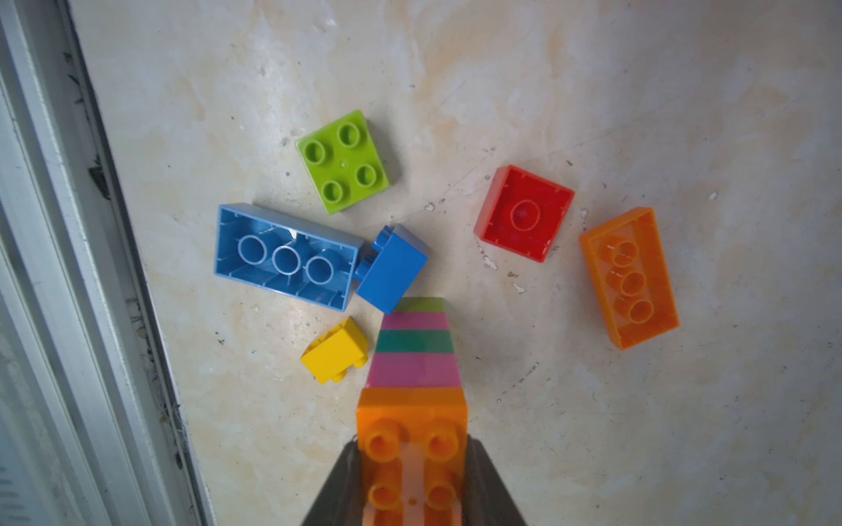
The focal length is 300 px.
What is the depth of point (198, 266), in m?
0.165
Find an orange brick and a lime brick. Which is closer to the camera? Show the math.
Orange brick: at (621, 247), depth ~ 15.0 cm
Lime brick: at (337, 150), depth ~ 12.9 cm
Compare the depths: 12.9 < 15.0
Closer: lime brick
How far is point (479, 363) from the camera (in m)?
0.179
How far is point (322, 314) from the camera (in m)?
0.171
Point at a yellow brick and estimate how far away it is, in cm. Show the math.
Pixel: (337, 351)
Opposite edges: (311, 372), (364, 335)
Span in pixels = sqrt((364 - 311)**2 + (372 - 335)**2) = 65 px
Physical span ~ 3.5 cm
Depth = focal length * physical span / span in pixels = 300 * 3.5 / 65 = 16.2 cm
